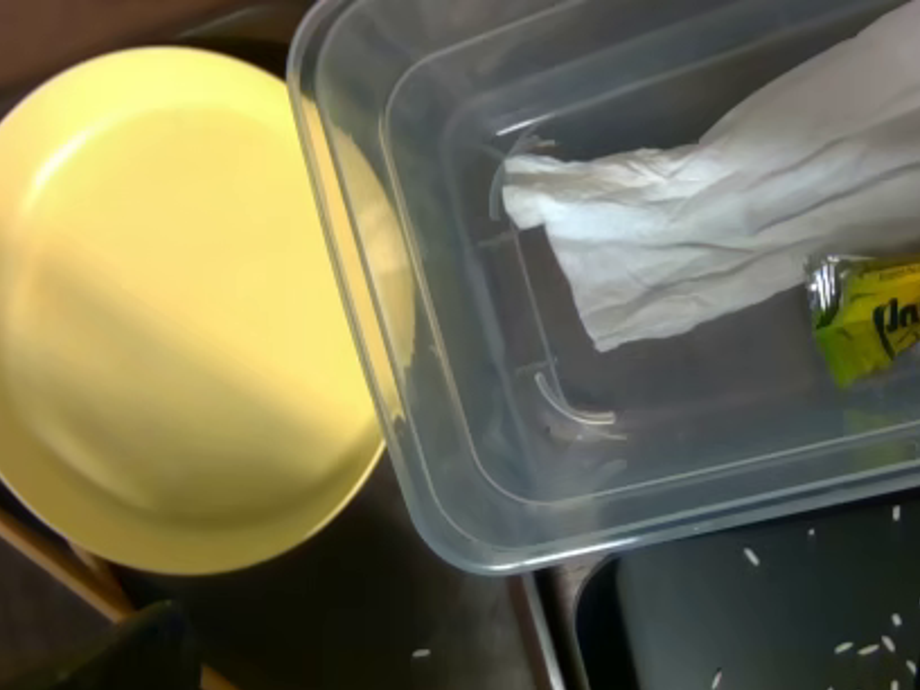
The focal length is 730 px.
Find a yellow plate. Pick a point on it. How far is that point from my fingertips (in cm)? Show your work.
Where the fingertips would meet: pixel (546, 671), depth ≈ 9.5 cm
Yellow plate: pixel (161, 391), depth ≈ 28.3 cm
Forward = object depth − fingertip depth = 28.3 − 9.5 = 18.8 cm
Right of the fingertips ≈ -15.0 cm
Down from the fingertips ≈ -3.9 cm
Straight-line distance = √(forward² + right² + down²) = √(18.8² + (-15.0)² + (-3.9)²) = 24.4 cm
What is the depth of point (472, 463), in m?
0.187
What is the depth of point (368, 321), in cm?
16.5
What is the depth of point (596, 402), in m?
0.254
